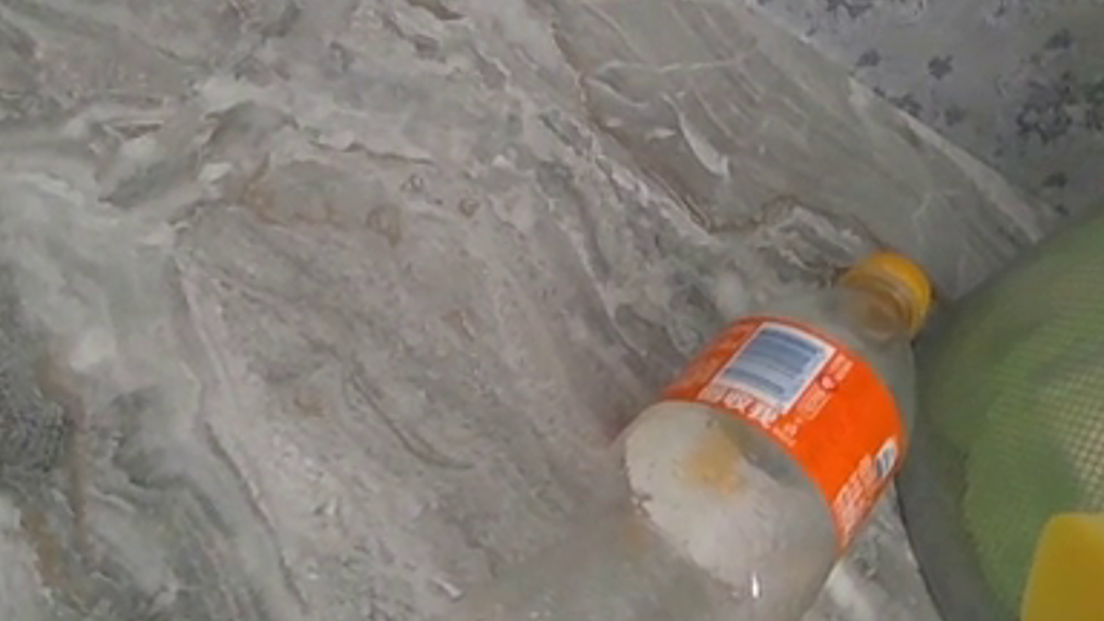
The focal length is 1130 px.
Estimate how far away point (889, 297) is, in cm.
40.2
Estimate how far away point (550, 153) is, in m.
0.440
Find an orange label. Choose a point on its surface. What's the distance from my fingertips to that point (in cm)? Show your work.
Where the fingertips would meet: pixel (464, 581), depth ~ 9.3 cm
Orange label: pixel (769, 372), depth ~ 33.7 cm
Ahead = object depth - fingertip depth = 33.7 - 9.3 = 24.4 cm
Right of the fingertips ~ 9.5 cm
Down from the fingertips ~ 2.9 cm
Straight-line distance = sqrt(ahead**2 + right**2 + down**2) = sqrt(24.4**2 + 9.5**2 + 2.9**2) = 26.3 cm
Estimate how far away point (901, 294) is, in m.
0.404
